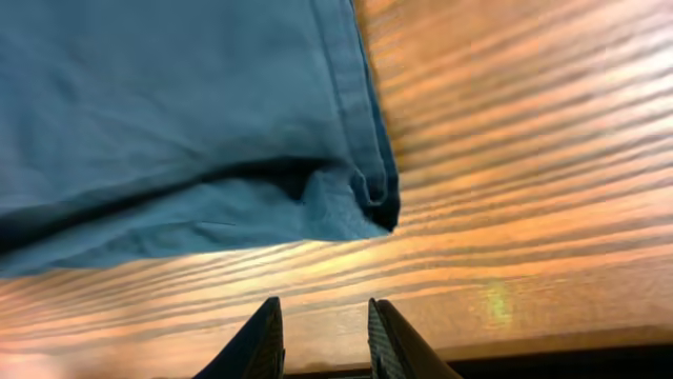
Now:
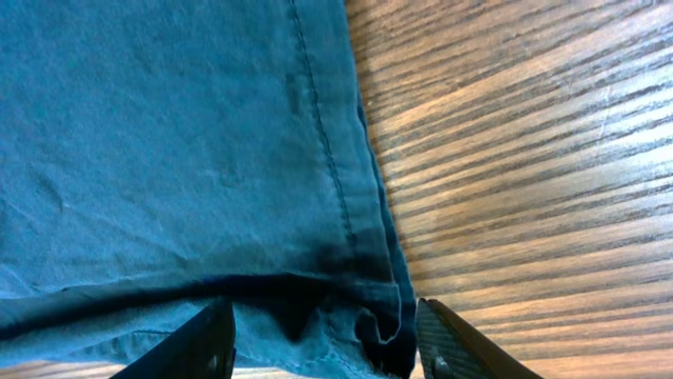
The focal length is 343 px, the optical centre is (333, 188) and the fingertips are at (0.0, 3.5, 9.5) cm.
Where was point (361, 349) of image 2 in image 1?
[355, 198]
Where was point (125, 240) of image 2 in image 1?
[140, 138]
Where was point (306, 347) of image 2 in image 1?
[308, 208]
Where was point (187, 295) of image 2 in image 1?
[201, 180]
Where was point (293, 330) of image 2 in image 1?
[295, 193]
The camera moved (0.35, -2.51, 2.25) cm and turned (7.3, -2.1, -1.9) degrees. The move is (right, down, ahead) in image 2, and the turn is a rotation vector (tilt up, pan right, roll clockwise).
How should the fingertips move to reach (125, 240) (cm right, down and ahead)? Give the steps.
In image 1: (140, 138)
Lens distortion: small
Corrected for the turn = (140, 138) rotated by (-7.3, 2.1, 1.9) degrees = (159, 177)
Disparity in y = 177 - 240 = -63 px
Pixels from centre = 177 - 188 = -11 px
Depth = (focal length * move down - pixels from centre * move ahead) / disparity = (343 * (-2.51) - (-11) * 2.25) / (-63) = (-860.93 - (-24.75)) / (-63) = -836.18 / (-63) = 13.3 cm
Right of the camera ~ -8.2 cm
Down from the camera ~ 2.1 cm
Offset = (right, down, depth) - fingertips = (-8.2, 2.1, 13.3) - (0.0, 3.5, 9.5) = (-8.2, -1.4, 3.8) cm
Between the fingers? no
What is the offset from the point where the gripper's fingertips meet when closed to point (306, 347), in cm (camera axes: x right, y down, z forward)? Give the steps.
In image 1: (308, 208)
Lens distortion: small
Corrected for the turn = (308, 208) rotated by (-7.3, 2.1, 1.9) degrees = (319, 252)
Disparity in y = 252 - 347 = -95 px
Pixels from centre = 252 - 188 = 64 px
Depth = (focal length * move down - pixels from centre * move ahead) / disparity = (343 * (-2.51) - 64 * 2.25) / (-95) = (-860.93 - 144) / (-95) = -1004.93 / (-95) = 10.6 cm
Right of the camera = (x - centre x) * depth / focal length = (306 - 333) * 10.6 / 343 = -0.8 cm
Down from the camera = (y - centre y) * depth / focal length = (347 - 188) * 10.6 / 343 = 4.9 cm
Offset = (right, down, depth) - fingertips = (-0.8, 4.9, 10.6) - (0.0, 3.5, 9.5) = (-0.8, 1.4, 1.1) cm
Between the fingers? maybe
